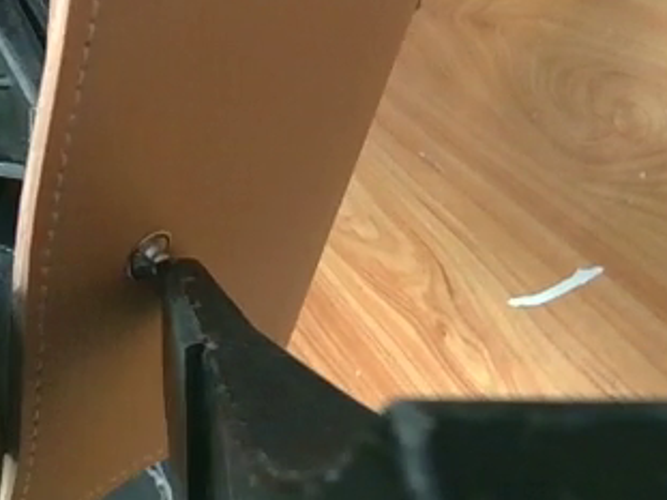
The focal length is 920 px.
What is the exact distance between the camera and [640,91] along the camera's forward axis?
1.003ft

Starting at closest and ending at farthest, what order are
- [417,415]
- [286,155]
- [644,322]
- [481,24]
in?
[417,415]
[286,155]
[644,322]
[481,24]

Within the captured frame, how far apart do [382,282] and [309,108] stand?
0.223 metres

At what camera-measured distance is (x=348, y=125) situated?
6.23 inches

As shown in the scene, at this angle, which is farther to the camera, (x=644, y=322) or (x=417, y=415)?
(x=644, y=322)

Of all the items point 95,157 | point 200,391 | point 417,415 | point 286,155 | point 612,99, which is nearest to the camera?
point 417,415

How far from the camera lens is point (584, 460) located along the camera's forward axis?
37mm

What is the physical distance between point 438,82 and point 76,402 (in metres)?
0.263

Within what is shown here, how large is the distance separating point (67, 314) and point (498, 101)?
248 millimetres

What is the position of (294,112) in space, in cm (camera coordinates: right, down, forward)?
(-0.6, -2.1, 14.5)

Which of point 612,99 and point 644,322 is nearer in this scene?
point 644,322

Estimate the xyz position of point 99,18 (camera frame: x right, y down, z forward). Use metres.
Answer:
(-0.028, -0.028, 0.105)

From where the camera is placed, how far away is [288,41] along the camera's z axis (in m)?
0.133

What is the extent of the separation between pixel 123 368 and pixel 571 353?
18.7cm

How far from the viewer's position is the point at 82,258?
0.125 metres

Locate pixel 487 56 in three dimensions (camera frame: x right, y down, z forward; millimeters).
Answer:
(56, -72, 356)

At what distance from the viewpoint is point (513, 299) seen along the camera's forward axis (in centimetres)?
32.1

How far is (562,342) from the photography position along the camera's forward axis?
0.304 metres

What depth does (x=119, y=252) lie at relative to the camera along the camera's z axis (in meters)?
0.130

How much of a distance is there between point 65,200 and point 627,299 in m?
0.211

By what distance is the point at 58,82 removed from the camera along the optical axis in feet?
0.349

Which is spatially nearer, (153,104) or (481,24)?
(153,104)

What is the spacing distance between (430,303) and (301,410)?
0.265 meters
